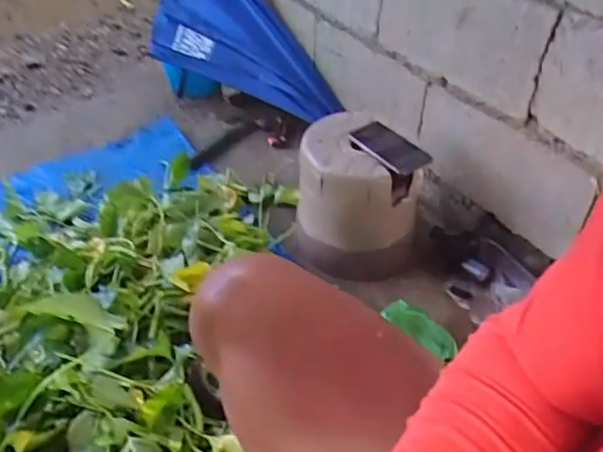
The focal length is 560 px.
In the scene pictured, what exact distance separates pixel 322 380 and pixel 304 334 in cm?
4.1

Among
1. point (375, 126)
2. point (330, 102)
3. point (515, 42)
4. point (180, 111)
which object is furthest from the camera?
point (180, 111)

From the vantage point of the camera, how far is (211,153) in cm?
139.3

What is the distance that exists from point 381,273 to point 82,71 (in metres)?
1.664

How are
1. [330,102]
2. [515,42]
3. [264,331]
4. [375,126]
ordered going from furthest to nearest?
1. [330,102]
2. [375,126]
3. [515,42]
4. [264,331]

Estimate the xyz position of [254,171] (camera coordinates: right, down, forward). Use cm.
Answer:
(-11.6, -13.6, 138.8)

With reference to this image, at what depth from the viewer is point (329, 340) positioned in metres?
0.471

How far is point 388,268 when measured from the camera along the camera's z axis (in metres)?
1.163

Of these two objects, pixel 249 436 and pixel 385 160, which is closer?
pixel 249 436

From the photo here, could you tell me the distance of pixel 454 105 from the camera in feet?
3.764

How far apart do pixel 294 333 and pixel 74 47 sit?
230.5 centimetres

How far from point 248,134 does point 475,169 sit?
1.953 ft

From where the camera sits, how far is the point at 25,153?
1435 millimetres

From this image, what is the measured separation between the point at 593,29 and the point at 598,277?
2.439ft

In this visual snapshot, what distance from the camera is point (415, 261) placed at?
1.167 meters

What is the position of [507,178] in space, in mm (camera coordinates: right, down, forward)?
(414, -95, 1127)

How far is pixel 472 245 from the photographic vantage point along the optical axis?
46.15 inches

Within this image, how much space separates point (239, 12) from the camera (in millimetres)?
1338

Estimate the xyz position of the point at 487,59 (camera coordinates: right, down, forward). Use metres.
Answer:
(0.335, -0.300, 1.009)

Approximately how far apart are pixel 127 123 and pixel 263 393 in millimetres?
1219

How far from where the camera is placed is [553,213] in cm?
104.1

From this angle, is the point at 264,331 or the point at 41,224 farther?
the point at 41,224

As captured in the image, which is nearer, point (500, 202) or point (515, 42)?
point (515, 42)
